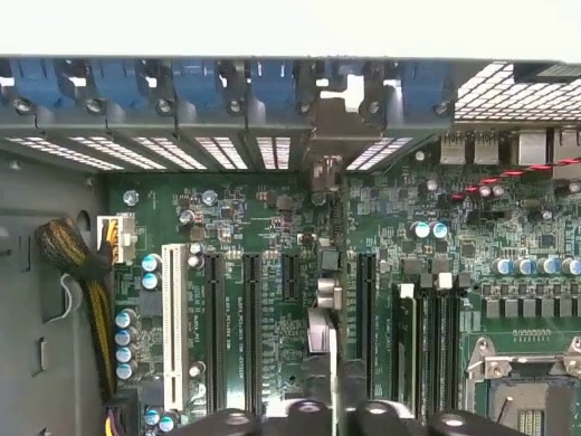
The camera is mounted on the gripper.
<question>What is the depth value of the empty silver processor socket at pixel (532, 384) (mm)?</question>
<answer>That's 237 millimetres.</answer>
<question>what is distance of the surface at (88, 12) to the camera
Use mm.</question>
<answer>It's roughly 88 millimetres from the lens.</answer>
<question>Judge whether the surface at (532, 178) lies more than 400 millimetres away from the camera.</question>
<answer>no</answer>
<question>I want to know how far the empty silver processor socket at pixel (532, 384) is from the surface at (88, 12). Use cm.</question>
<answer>Close to 26.6 centimetres.</answer>
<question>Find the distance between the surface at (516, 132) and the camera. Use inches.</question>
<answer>That's 8.6 inches.</answer>
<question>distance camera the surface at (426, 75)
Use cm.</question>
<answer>The surface at (426, 75) sits about 11.8 centimetres away.</answer>
